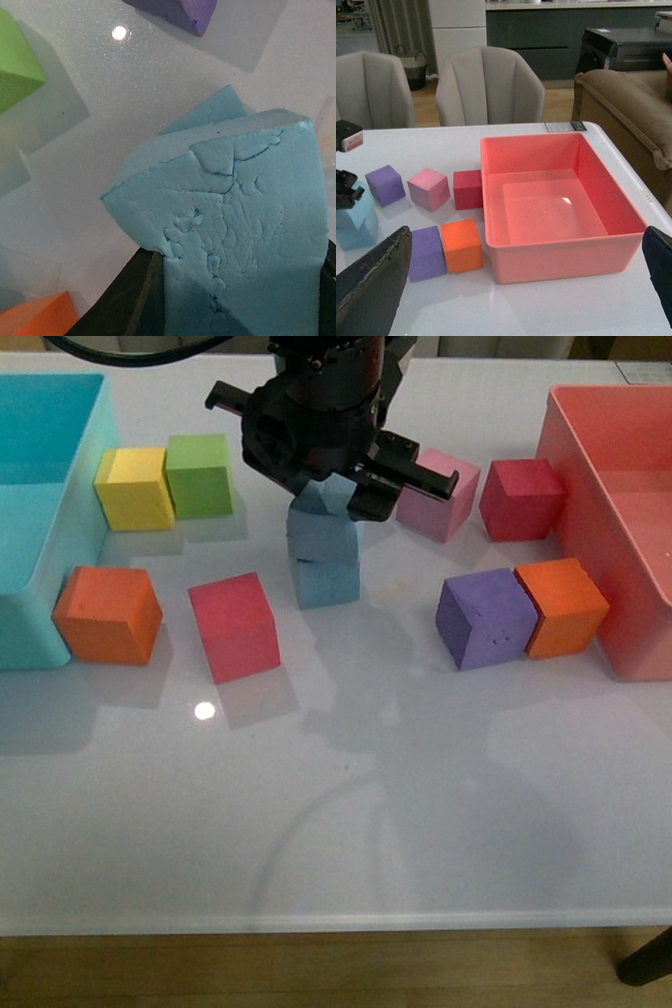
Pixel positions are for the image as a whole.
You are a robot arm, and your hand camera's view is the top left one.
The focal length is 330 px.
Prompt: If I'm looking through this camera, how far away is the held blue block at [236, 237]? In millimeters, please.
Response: The held blue block at [236, 237] sits about 80 mm away.

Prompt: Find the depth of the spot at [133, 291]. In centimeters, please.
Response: 7.1 cm from the camera.

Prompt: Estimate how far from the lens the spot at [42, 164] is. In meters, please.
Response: It's roughly 0.254 m from the lens.

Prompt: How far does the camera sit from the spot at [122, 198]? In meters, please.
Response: 0.083 m, roughly.

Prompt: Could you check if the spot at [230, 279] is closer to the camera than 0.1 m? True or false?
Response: true

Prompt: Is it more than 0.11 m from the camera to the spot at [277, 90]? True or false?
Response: true

